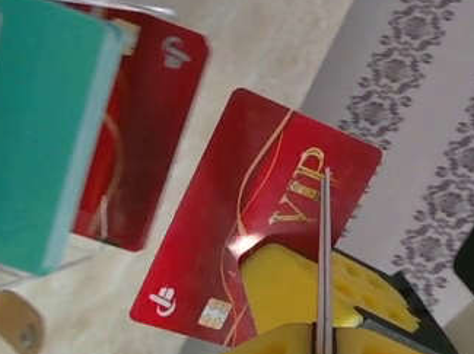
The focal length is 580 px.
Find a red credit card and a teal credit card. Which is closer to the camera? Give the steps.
Red credit card: at (253, 193), depth ≈ 18.2 cm
Teal credit card: at (56, 63), depth ≈ 16.0 cm
Compare the depths: 16.0 < 18.2
Answer: teal credit card
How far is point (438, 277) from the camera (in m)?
0.683
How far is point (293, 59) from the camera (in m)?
0.557
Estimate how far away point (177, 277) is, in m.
0.185
